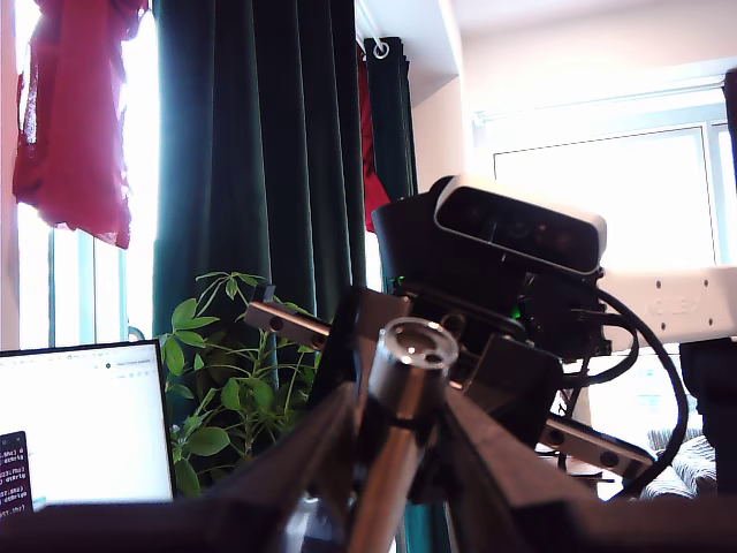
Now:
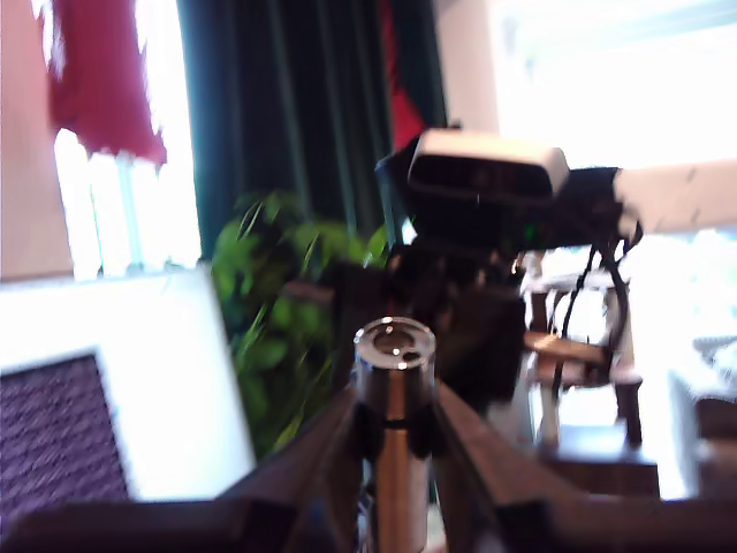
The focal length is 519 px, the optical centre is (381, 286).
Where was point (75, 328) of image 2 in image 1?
[3, 405]
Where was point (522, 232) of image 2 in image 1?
moved
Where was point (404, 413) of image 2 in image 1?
moved
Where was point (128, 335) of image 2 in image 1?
[61, 414]
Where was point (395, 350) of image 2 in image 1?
moved
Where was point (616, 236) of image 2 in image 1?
moved
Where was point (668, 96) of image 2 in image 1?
[621, 194]
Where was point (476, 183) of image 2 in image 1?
moved
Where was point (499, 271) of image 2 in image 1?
moved
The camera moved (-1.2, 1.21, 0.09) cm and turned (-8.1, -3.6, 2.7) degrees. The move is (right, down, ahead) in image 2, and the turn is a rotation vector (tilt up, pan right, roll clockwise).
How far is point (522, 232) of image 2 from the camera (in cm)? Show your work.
In image 1: it moved, so can't triangulate
Depth by eye: about 32.8 cm
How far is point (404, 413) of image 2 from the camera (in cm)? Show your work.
In image 1: it moved, so can't triangulate
Depth by eye: about 10.8 cm
